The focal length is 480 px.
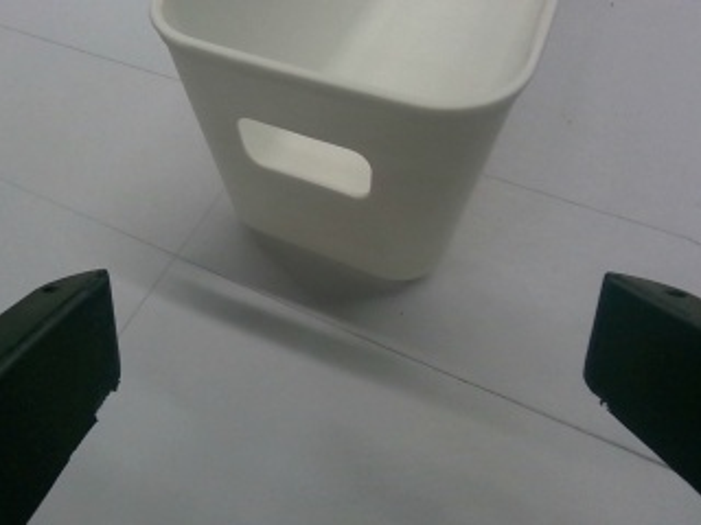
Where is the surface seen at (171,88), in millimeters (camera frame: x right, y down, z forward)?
(-96, -94, 247)

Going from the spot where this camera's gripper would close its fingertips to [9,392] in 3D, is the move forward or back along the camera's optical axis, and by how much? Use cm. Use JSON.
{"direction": "back", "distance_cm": 5.5}

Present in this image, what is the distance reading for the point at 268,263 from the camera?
0.194 meters

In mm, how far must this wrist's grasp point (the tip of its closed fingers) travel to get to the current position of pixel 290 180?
55

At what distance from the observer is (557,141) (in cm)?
23.1

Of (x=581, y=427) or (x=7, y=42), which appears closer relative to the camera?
(x=581, y=427)

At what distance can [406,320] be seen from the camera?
0.184m

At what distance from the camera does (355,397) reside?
0.169 meters

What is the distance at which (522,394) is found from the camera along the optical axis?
0.566ft

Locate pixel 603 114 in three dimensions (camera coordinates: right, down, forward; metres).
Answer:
(0.121, -0.071, 0.241)

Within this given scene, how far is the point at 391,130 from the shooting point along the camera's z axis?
0.112m

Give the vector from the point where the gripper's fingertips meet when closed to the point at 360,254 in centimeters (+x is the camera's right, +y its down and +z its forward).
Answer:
(0.5, -1.1, 6.4)

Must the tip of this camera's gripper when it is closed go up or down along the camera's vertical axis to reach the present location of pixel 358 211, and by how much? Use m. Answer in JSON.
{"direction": "up", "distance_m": 0.025}

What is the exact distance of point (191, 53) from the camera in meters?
0.115

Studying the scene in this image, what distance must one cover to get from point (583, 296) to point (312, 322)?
0.346 feet

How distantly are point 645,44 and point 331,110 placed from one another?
0.236 m

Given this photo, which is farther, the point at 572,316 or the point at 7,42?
the point at 7,42

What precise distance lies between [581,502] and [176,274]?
164mm

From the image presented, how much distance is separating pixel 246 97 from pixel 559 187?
0.153 m

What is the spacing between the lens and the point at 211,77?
12.0cm

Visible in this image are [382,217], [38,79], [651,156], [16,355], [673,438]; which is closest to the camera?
[16,355]

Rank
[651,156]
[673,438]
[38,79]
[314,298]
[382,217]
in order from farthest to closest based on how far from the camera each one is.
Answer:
[38,79], [651,156], [314,298], [382,217], [673,438]

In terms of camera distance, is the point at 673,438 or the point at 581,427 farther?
the point at 581,427

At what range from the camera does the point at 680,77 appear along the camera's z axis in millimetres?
255

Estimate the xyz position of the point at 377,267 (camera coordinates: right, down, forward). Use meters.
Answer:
(0.010, 0.002, 0.182)

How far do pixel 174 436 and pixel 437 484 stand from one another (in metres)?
0.089
